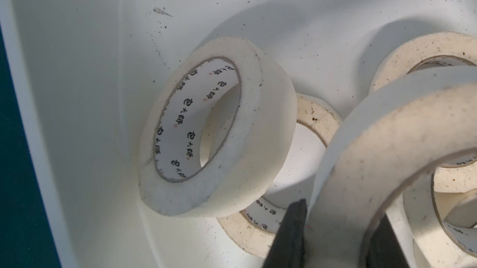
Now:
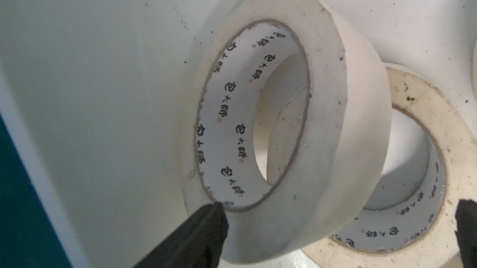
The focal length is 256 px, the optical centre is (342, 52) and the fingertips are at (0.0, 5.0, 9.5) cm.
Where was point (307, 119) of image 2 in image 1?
[235, 120]
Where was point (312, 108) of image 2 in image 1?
[239, 113]
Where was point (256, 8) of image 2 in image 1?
[215, 48]
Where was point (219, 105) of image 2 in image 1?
[177, 114]
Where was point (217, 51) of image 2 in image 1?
[182, 75]
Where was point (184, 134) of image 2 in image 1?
[145, 133]
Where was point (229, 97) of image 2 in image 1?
[186, 110]
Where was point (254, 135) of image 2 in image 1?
[201, 143]
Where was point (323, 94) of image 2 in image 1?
[246, 105]
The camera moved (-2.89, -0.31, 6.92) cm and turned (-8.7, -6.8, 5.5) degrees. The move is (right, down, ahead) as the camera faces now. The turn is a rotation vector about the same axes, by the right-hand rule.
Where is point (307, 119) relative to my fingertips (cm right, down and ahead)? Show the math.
In image 1: (235, 120)
Lens distortion: small, but non-square pixels can throw off triangulation
Depth: about 9.1 cm
Right of the camera: about -1.2 cm
Down from the camera: about 2.2 cm
Offset = (right, down, depth) - fingertips = (-1.2, 2.2, 9.1) - (0.0, 5.0, 9.5) = (-1.2, -2.8, -0.4) cm
Between the fingers? no
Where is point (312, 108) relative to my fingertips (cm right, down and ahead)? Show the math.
In image 1: (239, 113)
Lens distortion: small
Without the rotation = (239, 113) rotated by (8.7, 6.8, -5.5) degrees = (279, 79)
Parallax in x = 279 - 312 = -33 px
Pixels from centre = 279 - 342 = -63 px
Depth = (focal length * move right - pixels from centre * move ahead) / parallax = (256 * (-2.89) - (-63) * 6.92) / (-33) = (-739.84 - (-435.96)) / (-33) = -303.88 / (-33) = 9.2 cm
Right of the camera = (x - centre x) * depth / focal length = (312 - 342) * 9.2 / 256 = -1.1 cm
Down from the camera = (y - centre y) * depth / focal length = (108 - 52) * 9.2 / 256 = 2.0 cm
Offset = (right, down, depth) - fingertips = (-1.1, 2.0, 9.2) - (0.0, 5.0, 9.5) = (-1.1, -3.0, -0.3) cm
Between the fingers? no
